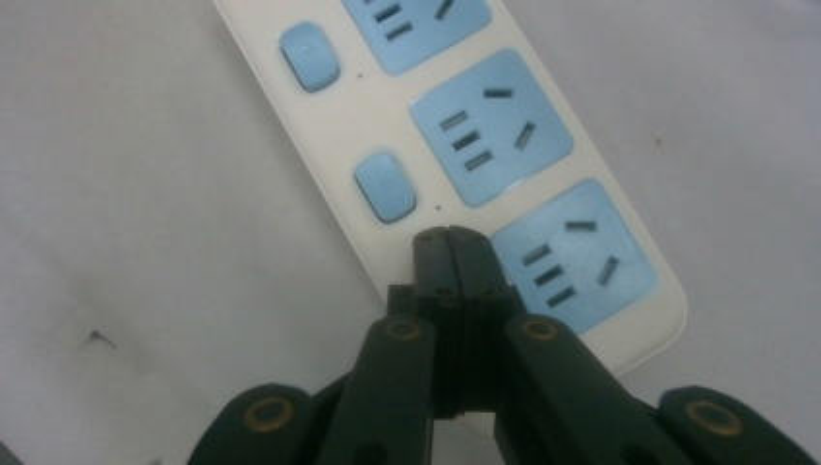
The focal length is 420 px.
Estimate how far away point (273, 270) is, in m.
0.141
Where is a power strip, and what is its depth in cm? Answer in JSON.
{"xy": [440, 138], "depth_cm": 11.3}
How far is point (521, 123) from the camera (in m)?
0.113
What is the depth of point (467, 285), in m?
0.078
